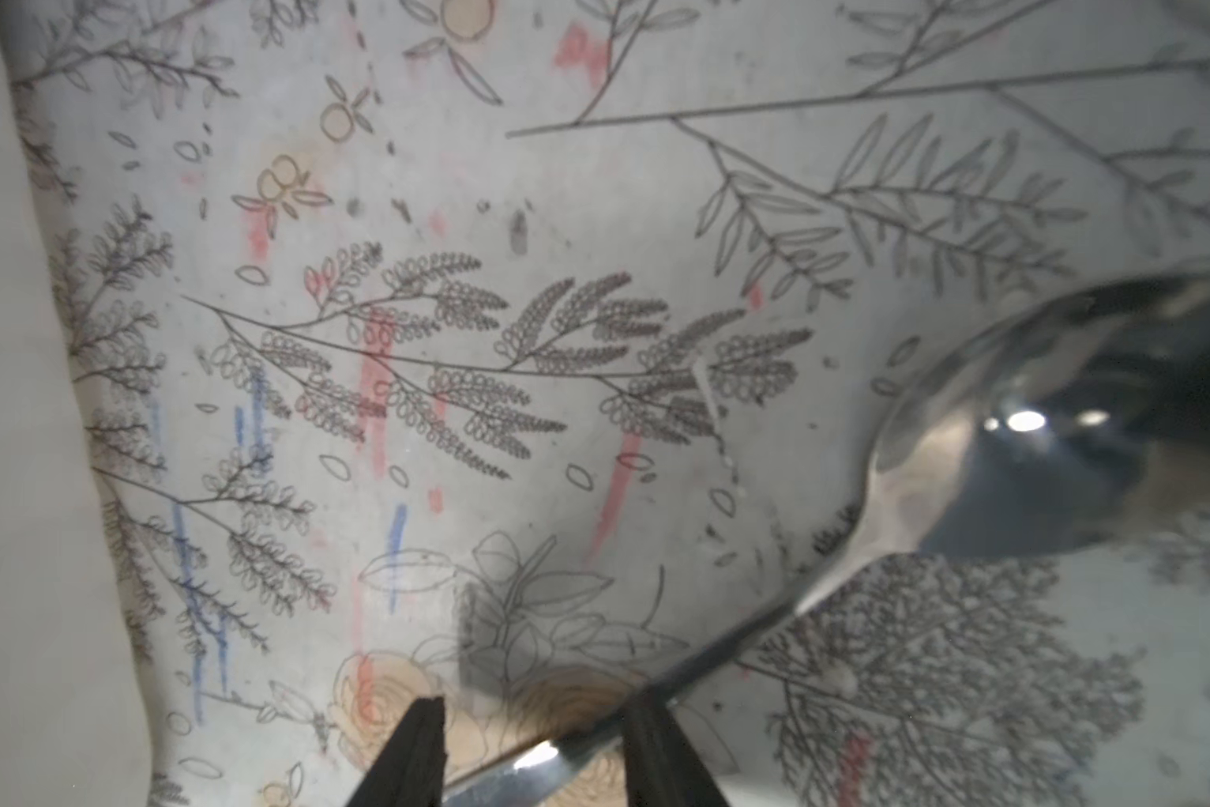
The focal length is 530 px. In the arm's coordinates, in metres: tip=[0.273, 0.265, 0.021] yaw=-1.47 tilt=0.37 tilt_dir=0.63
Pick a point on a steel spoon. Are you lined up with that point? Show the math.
Steel spoon: pixel (1087, 421)
Going straight down, the gripper lands at: (546, 695)
Offset right in the image: about 0.074 m
Offset up in the image: about 0.055 m
Image right, in the arm's axes = (cos(yaw), sin(yaw)) = (cos(-1.47), sin(-1.47)) = (0.101, -0.995)
Image up, in the arm's axes = (-sin(yaw), cos(yaw)) = (0.995, 0.101)
Move = offset right * image right + offset up * image up = 0.074 * (0.101, -0.995) + 0.055 * (0.995, 0.101) = (0.062, -0.068) m
New position = tip + move = (0.273, 0.265) + (0.062, -0.068) = (0.335, 0.197) m
Distance to move = sqrt(0.062^2 + (-0.068)^2) = 0.092 m
Lined up (within 0.02 m)? 0.092 >= 0.02, so no
